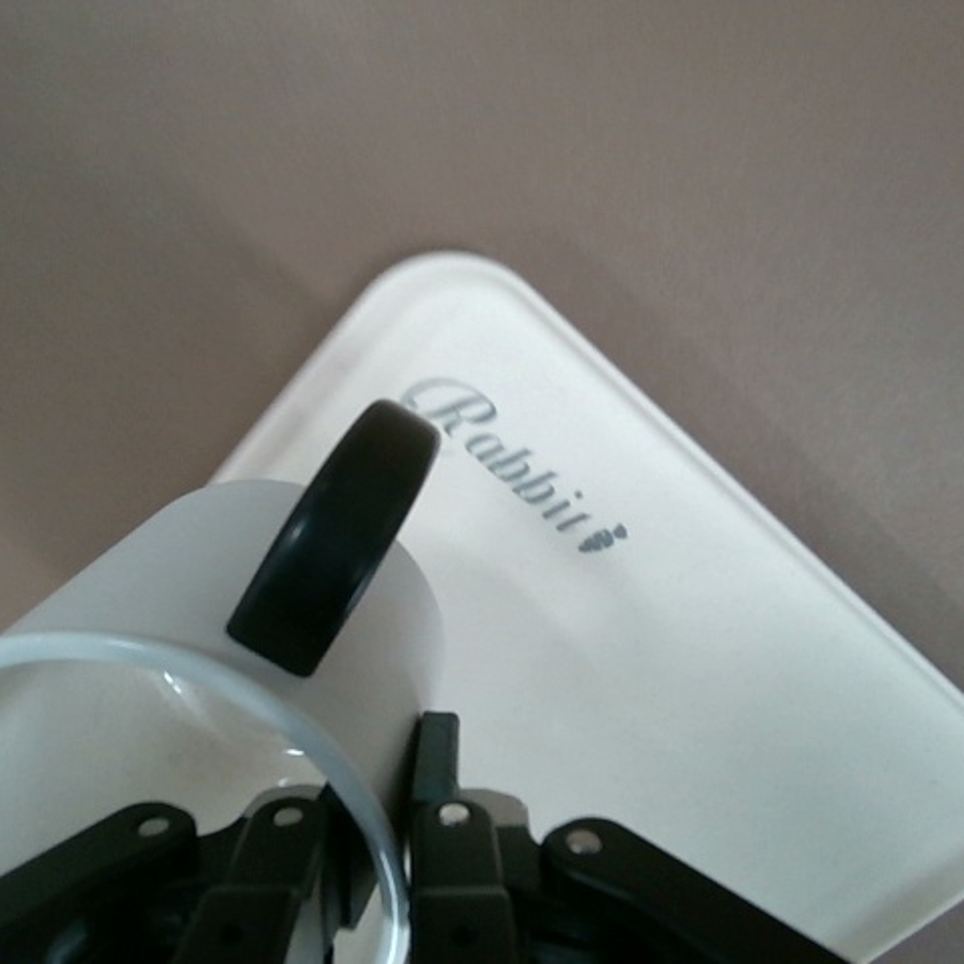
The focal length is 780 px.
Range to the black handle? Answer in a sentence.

From the viewpoint of this photo, the black handle is 4.5 inches away.

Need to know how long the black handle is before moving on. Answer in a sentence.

Lengthwise, the black handle comes in at around 1.7 inches.

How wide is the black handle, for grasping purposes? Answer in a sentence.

The black handle has a width of 0.6 inches.

